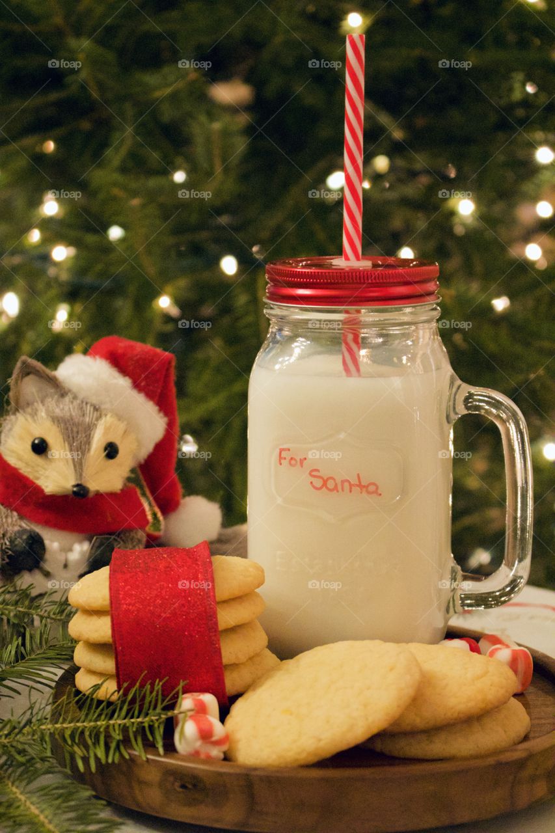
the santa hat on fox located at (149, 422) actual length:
0.105 metres
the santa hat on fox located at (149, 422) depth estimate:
0.669 metres
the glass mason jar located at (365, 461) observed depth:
0.565 metres
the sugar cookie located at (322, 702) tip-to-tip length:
0.083 metres
